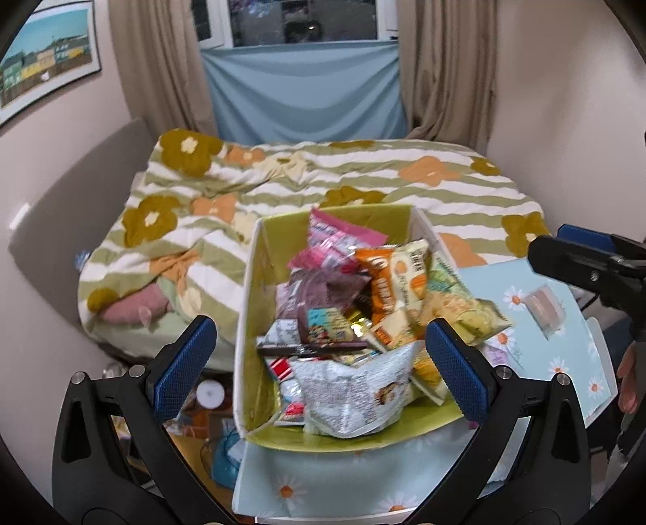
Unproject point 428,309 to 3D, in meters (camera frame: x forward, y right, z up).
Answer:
(0.223, 0.103, -0.056)

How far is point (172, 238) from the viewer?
2.317 feet

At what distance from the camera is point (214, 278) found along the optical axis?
2.080 feet

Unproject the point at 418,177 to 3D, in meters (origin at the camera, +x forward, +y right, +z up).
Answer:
(0.991, 0.409, 0.320)

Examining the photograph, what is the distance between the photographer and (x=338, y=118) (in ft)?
4.492

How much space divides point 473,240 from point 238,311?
0.768 metres

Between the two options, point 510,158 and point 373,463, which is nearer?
point 373,463

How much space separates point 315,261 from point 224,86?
139.4cm

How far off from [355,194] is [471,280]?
60.2 centimetres

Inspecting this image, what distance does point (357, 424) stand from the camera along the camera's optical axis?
0.176 m

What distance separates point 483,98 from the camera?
3.491ft

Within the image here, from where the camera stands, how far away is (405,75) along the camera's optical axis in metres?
1.065

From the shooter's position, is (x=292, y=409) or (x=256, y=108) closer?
(x=292, y=409)

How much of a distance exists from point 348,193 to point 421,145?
2.000 ft

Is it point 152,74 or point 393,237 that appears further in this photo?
point 152,74

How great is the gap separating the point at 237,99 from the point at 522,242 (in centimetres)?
159.7

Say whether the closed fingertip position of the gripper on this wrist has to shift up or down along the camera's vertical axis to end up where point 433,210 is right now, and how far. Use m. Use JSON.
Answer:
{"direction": "up", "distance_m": 0.191}

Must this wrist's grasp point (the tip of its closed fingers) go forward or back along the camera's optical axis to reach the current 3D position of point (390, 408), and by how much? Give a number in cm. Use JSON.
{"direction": "forward", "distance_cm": 5.7}

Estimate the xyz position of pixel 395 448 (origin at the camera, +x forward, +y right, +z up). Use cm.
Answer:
(24.6, 9.6, -26.3)

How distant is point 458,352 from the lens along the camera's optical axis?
0.085m

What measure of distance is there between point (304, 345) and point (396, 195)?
30.72 inches

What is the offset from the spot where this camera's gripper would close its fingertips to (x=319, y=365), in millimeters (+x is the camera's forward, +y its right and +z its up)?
(66, -3, -62)

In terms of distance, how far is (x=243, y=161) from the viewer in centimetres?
104.3

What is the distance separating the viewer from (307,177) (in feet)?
3.382

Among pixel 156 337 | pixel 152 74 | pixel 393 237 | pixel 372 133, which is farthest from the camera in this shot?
pixel 372 133

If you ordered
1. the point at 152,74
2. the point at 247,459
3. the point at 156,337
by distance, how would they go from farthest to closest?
1. the point at 152,74
2. the point at 156,337
3. the point at 247,459

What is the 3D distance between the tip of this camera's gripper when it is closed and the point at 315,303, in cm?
12.4
